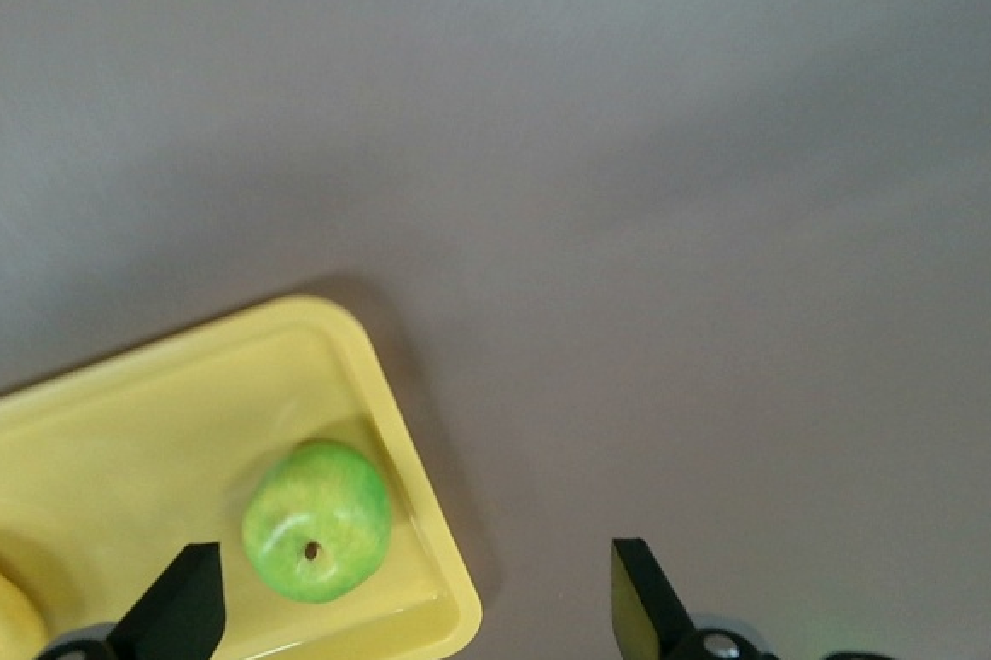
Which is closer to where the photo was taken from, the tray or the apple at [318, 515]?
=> the apple
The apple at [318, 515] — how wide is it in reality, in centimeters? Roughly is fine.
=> 8 cm
